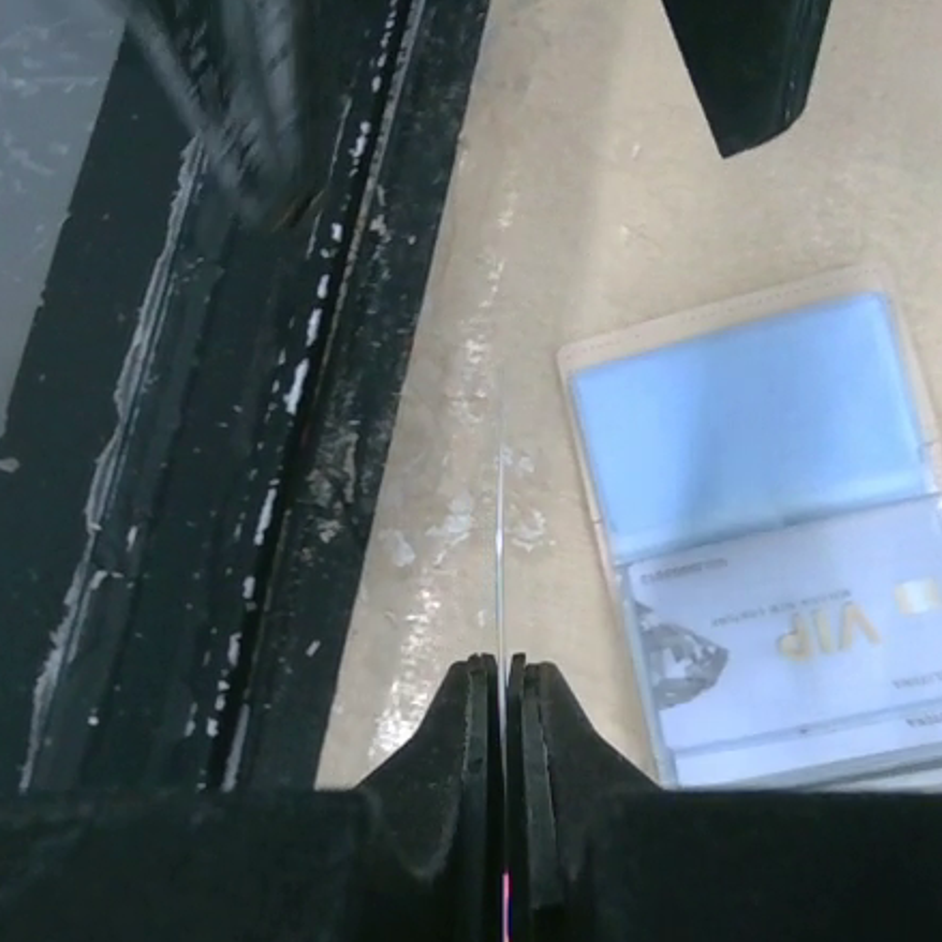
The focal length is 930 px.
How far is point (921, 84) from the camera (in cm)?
29.4
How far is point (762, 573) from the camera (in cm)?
26.3
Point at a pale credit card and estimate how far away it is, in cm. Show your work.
Location: (810, 623)
Edges: (788, 528), (833, 723)
Apparent size = √((833 − 788)² + (723 − 528)²) = 200 px
Real size ≈ 5.4 cm
Depth = focal length × real size / apparent size = 930 × 5.4 / 200 = 25.1 cm
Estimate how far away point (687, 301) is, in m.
0.298
